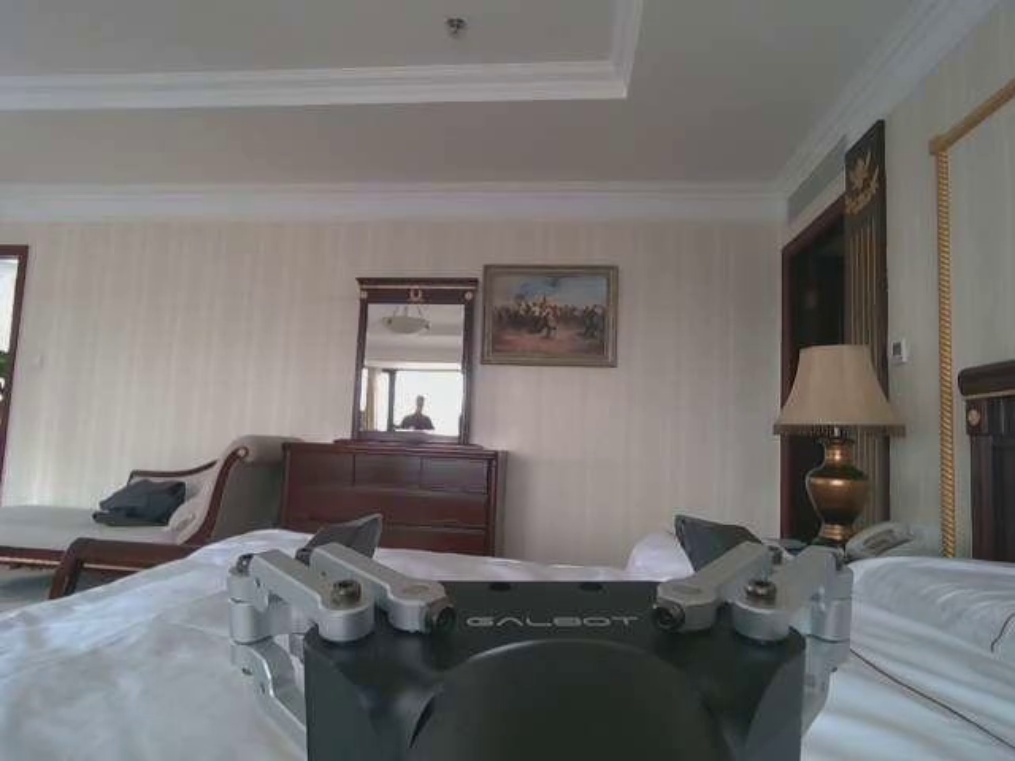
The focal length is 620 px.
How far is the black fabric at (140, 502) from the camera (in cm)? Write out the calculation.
Actual size ≈ 42.7 cm
Edges: (102, 502), (183, 502)
Size in the image = 183 - 102 = 81 px
Distance = focal length * actual size / size in the image = 620 * 42.7 / 81 = 326.8 cm
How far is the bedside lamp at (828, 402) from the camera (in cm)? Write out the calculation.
Actual size ≈ 57.1 cm
Edges: (807, 349), (866, 500)
Size in the image = sqrt((866 - 807)^2 + (500 - 349)^2) = 162 px
Distance = focal length * actual size / size in the image = 620 * 57.1 / 162 = 218.5 cm
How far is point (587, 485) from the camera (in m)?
3.606
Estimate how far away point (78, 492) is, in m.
3.922
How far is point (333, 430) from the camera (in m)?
3.794
